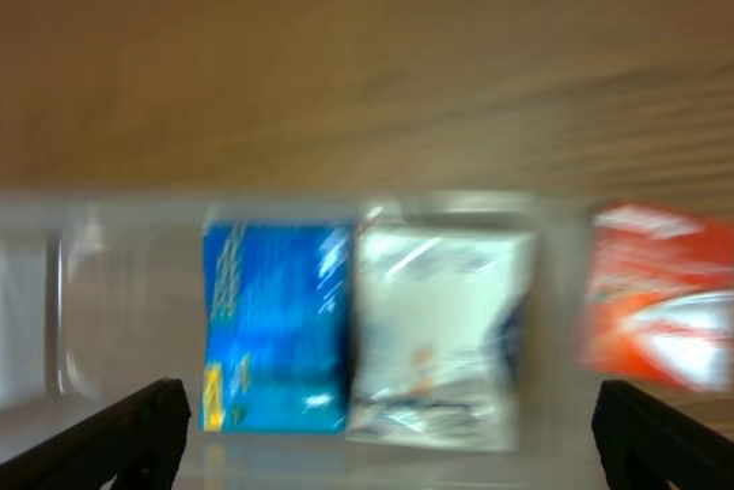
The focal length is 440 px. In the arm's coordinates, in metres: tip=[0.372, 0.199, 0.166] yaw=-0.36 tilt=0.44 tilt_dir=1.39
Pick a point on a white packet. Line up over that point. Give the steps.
White packet: at (441, 276)
Spot straight below the gripper: (407, 315)
Offset right in the image ≈ 0.017 m
Offset up in the image ≈ 0.020 m
Image right, in the arm's axes = (cos(yaw), sin(yaw)) = (cos(-0.36), sin(-0.36)) = (0.936, -0.352)
Image up, in the arm's axes = (-sin(yaw), cos(yaw)) = (0.352, 0.936)
Move = offset right * image right + offset up * image up = 0.017 * (0.936, -0.352) + 0.020 * (0.352, 0.936) = (0.023, 0.013) m
Goal = tip + move = (0.372, 0.199) + (0.023, 0.013) = (0.395, 0.212) m
Length of the move = sqrt(0.023^2 + 0.013^2) = 0.026 m
Lined up before the move (within 0.02 m)? 0.026 >= 0.02, so no
